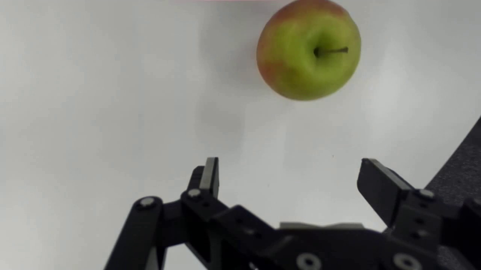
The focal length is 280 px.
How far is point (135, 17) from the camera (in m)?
0.21
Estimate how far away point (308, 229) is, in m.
0.10
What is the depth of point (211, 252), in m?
0.10
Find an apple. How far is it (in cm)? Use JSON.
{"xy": [309, 39], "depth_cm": 17.4}
